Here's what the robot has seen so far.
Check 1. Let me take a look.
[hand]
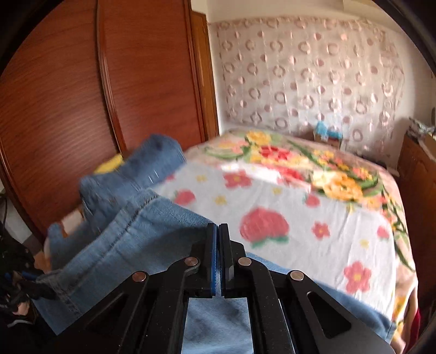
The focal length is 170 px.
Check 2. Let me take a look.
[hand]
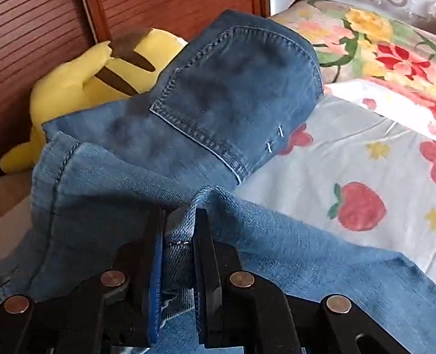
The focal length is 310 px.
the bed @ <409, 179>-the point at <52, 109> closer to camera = The bed @ <409, 179>.
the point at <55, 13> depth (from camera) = 1.8 ft.
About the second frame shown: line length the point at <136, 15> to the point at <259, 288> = 2.6 ft.
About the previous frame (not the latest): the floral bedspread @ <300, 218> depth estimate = 0.9 ft.
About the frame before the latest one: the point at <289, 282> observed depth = 0.2 ft.
